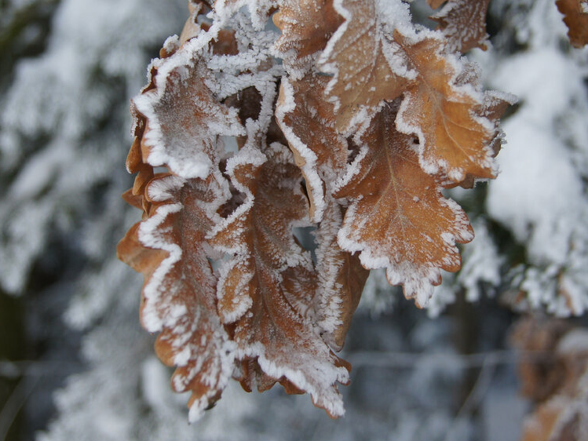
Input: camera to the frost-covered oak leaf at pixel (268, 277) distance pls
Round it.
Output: Roughly 25 cm
